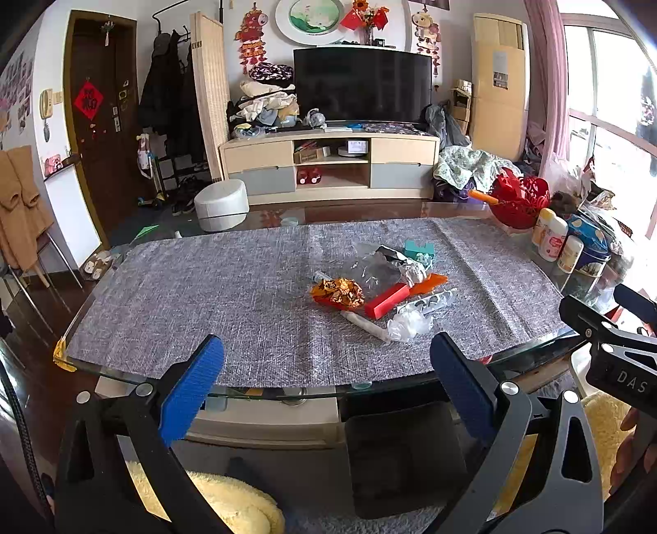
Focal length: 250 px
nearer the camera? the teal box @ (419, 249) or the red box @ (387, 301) the red box
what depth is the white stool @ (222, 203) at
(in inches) ~48.7 in
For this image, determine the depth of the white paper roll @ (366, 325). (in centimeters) ~34.1 cm
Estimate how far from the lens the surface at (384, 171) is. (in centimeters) ~159.0 cm
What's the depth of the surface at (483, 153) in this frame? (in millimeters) ~1475 mm
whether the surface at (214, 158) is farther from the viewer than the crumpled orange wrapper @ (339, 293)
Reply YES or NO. YES
